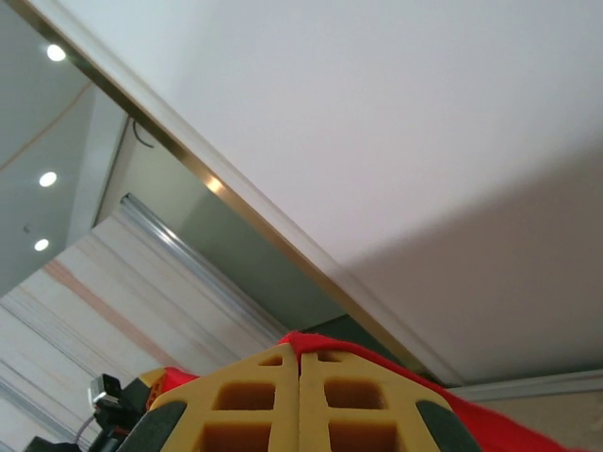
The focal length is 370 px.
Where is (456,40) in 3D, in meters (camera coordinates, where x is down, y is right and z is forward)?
(-0.252, 0.215, 0.504)

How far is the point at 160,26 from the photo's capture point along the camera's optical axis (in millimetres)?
701

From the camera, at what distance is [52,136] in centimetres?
270.5

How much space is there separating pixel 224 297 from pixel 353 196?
0.510 metres

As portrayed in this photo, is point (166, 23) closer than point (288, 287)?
Yes

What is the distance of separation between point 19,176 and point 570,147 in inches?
133.78

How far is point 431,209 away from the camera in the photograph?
70.0cm

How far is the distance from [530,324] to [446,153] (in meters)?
0.434

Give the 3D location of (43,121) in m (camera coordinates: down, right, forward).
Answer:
(-0.703, -1.764, 2.539)

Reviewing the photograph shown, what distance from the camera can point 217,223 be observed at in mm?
3473

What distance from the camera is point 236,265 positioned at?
12.282ft

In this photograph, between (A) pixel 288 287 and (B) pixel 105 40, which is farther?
(A) pixel 288 287

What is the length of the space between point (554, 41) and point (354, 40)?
0.853 feet

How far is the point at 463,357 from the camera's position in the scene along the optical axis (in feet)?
3.071

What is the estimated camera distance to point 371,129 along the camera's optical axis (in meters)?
0.645

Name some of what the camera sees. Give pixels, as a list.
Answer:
- red t-shirt [480,426]

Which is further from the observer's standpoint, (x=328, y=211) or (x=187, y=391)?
(x=328, y=211)

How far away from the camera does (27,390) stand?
29.19 inches
